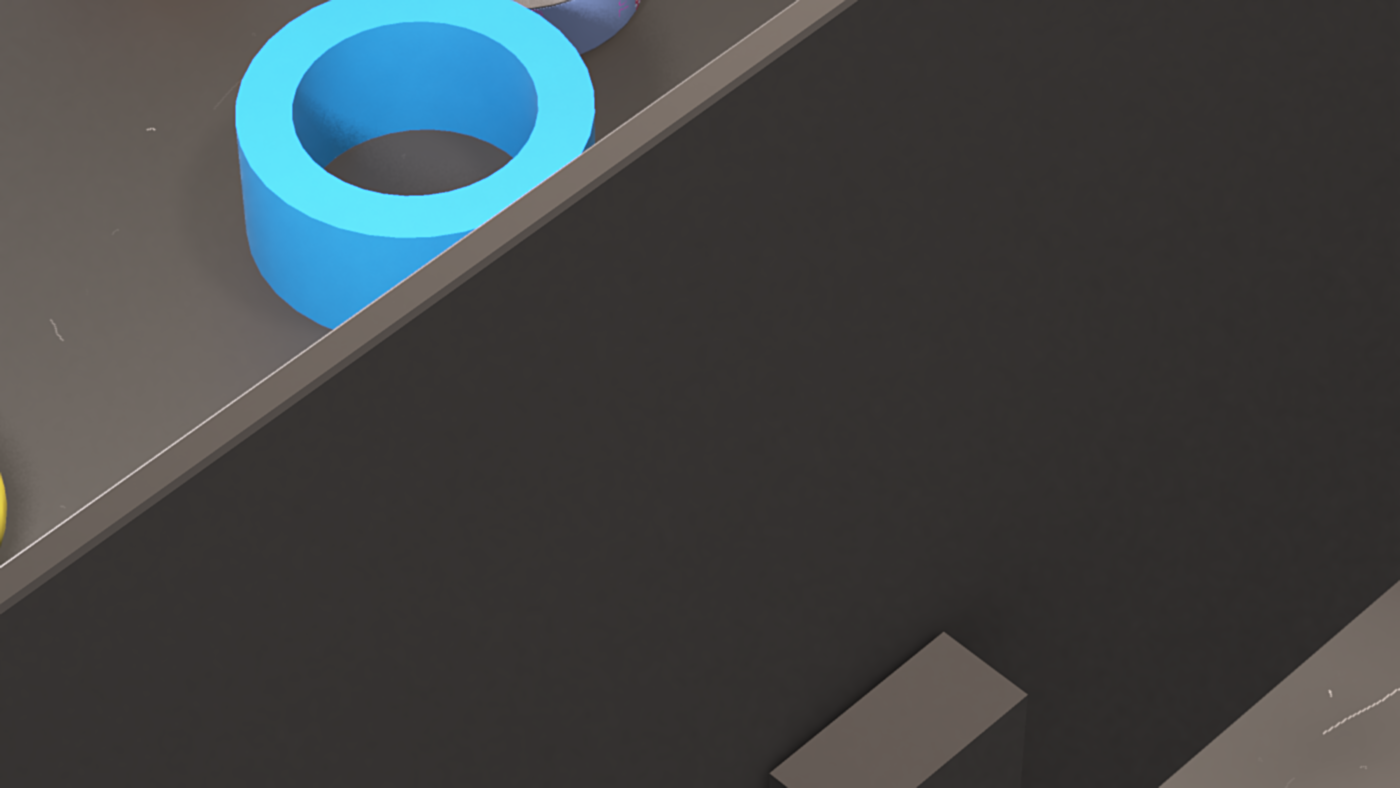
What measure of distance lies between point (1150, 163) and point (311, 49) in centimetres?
54.8

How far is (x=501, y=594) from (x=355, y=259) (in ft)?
1.873

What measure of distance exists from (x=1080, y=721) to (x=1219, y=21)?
21.6 cm

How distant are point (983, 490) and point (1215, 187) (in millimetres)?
83

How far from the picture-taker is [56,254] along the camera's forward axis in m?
1.557

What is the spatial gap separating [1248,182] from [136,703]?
325 millimetres

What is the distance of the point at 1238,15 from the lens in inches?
41.00

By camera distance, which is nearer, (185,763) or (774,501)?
(185,763)

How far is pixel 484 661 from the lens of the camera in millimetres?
954

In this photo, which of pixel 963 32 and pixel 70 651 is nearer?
pixel 70 651

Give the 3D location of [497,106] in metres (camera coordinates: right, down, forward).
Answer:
(-0.064, -0.091, 1.573)

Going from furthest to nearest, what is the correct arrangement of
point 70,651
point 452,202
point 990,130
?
point 452,202, point 990,130, point 70,651

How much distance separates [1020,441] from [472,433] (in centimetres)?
20.4

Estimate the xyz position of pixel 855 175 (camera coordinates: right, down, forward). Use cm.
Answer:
(3.0, -4.2, 95.8)

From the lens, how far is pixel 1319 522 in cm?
122.7

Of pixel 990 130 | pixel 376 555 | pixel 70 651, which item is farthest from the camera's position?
pixel 990 130

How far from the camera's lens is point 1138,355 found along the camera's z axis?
1.096m

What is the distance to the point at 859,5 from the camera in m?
0.923

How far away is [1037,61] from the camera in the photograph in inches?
38.85

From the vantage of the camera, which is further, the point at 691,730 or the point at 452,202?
the point at 452,202

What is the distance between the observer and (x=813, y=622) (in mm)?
1050

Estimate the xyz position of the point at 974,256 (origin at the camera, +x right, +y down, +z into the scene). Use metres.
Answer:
(0.056, -0.028, 1.013)

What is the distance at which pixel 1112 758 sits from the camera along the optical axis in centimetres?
121.2
